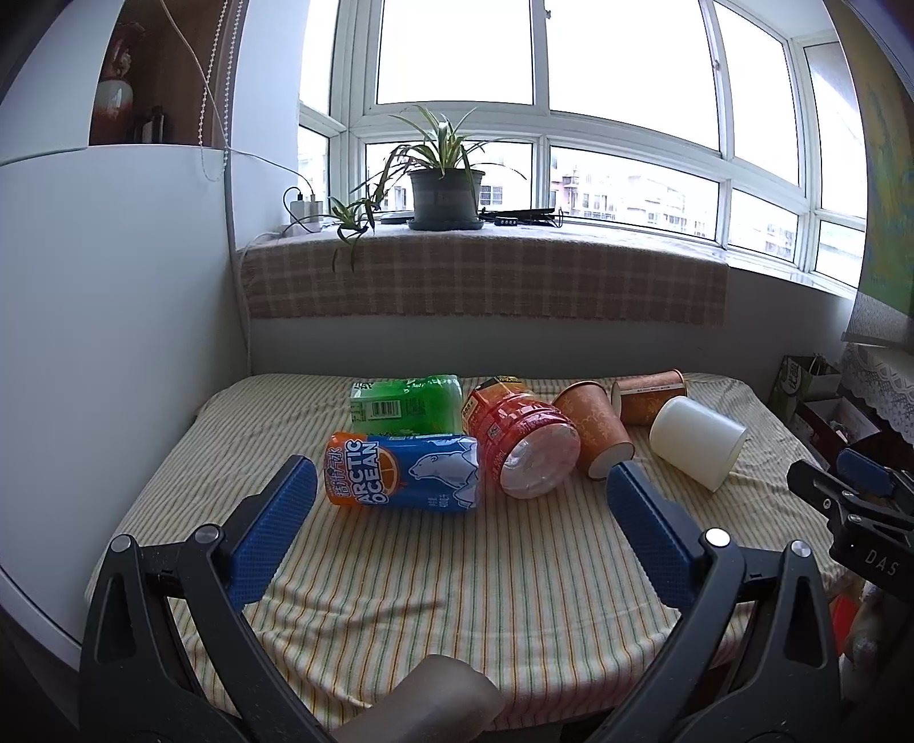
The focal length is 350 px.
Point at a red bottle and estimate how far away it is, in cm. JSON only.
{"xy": [520, 440], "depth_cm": 25.9}
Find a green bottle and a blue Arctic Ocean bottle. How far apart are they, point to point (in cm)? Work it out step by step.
Green bottle: pixel (409, 403), depth ≈ 35.0 cm
Blue Arctic Ocean bottle: pixel (403, 469), depth ≈ 25.5 cm
Offset in the image plane ≈ 4.0 cm
Depth offset = 35.0 − 25.5 = 9.5 cm
Distance = √(offset in the image plane² + depth offset²) = √(4.0² + 9.5²) = 10.3 cm
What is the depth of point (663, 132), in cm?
103.8
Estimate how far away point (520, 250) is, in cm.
52.4
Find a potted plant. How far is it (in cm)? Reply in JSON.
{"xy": [446, 192], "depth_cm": 57.3}
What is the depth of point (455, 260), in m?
0.53
